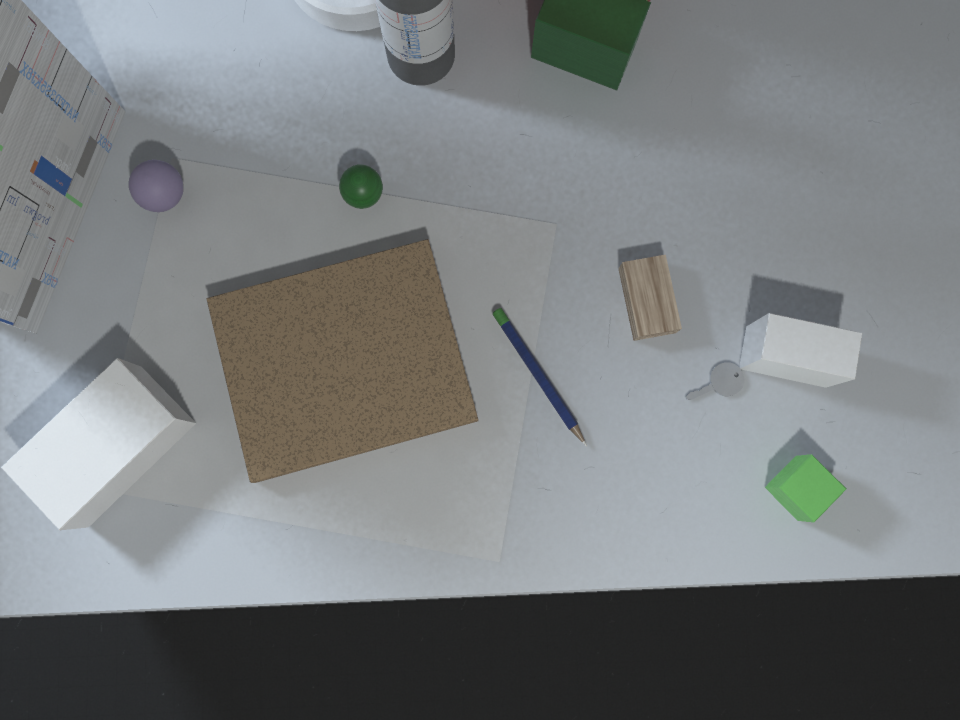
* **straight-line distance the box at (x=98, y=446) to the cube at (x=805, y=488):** 54 centimeters.
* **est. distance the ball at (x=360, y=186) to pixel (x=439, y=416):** 20 centimeters.
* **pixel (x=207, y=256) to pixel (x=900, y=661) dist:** 142 centimeters.
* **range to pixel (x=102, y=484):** 66 centimeters.
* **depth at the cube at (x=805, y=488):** 67 centimeters.
